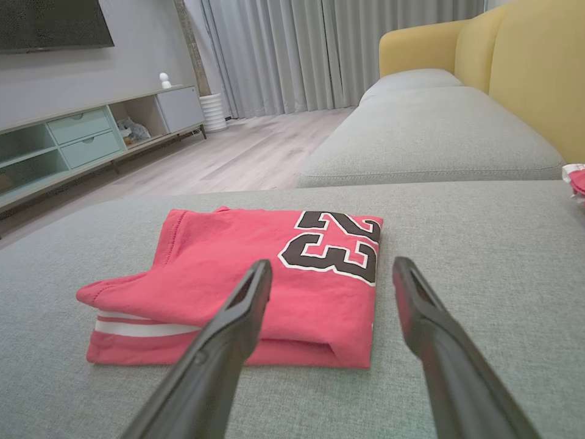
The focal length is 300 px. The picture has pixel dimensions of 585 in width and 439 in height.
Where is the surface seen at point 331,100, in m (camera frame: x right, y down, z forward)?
(0.471, -1.405, 3.622)

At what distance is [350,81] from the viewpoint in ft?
11.356

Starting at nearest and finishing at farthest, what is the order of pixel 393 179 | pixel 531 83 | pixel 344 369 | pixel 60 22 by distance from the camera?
pixel 344 369
pixel 393 179
pixel 531 83
pixel 60 22

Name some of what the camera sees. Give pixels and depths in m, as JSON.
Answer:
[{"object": "low cabinet", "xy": [59, 146], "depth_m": 1.942}]

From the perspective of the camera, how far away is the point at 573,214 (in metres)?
0.262

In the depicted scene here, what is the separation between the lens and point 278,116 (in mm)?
3804

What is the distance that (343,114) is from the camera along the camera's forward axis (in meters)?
3.119

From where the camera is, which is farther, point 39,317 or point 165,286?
point 39,317

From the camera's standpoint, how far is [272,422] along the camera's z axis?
0.160 metres

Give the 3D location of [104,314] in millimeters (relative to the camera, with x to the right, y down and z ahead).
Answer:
(-137, 70, 229)

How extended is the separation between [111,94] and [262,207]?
275.8 centimetres

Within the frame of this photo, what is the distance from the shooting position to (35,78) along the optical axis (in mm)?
2091

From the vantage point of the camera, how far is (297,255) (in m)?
0.223

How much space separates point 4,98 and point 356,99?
2981 millimetres

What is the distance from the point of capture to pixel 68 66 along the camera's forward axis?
2.290 meters

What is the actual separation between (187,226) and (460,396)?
0.282 metres

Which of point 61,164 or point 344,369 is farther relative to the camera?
point 61,164

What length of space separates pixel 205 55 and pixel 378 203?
3894mm
